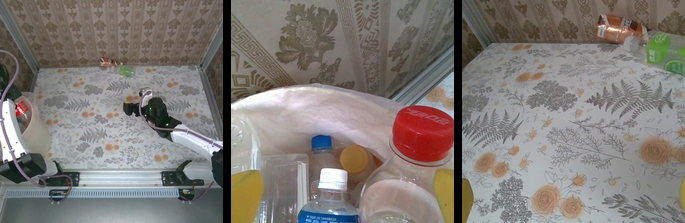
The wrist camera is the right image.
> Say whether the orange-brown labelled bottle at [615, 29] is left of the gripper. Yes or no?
no
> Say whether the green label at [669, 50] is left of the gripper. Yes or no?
no
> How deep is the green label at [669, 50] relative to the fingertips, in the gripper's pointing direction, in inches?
approximately 12.0in
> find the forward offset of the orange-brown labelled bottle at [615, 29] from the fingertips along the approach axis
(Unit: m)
approximately 0.433m
